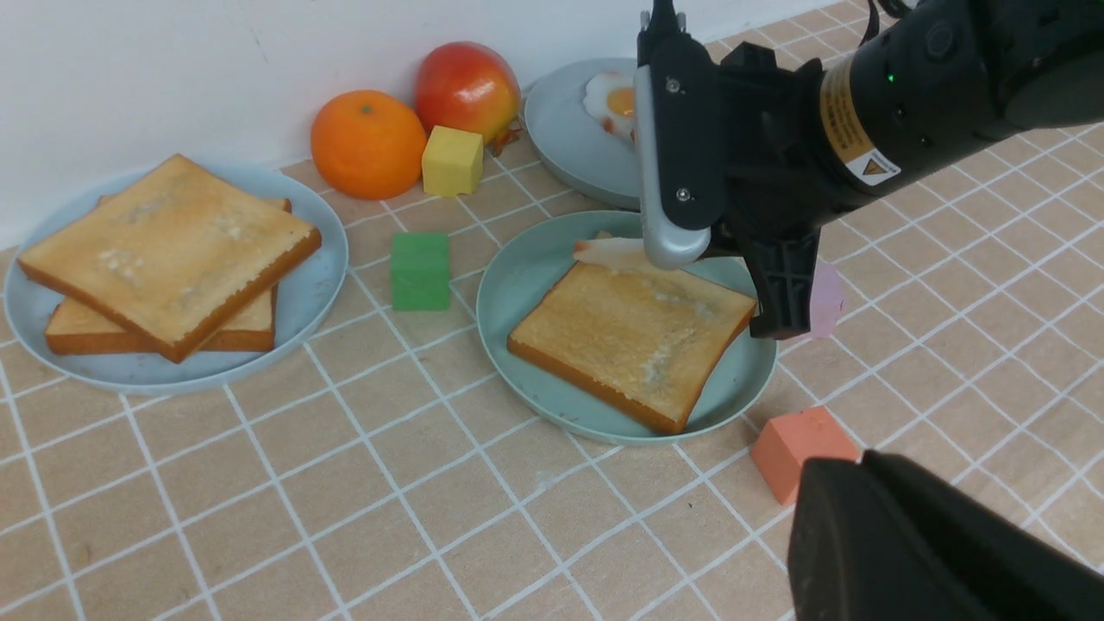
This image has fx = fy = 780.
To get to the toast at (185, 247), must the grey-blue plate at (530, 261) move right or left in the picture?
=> Left.
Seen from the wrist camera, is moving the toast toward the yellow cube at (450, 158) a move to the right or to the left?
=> Right.
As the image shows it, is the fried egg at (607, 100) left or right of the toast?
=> Right.
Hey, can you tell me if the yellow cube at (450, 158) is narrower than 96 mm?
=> Yes.
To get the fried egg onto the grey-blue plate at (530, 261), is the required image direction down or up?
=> Down.
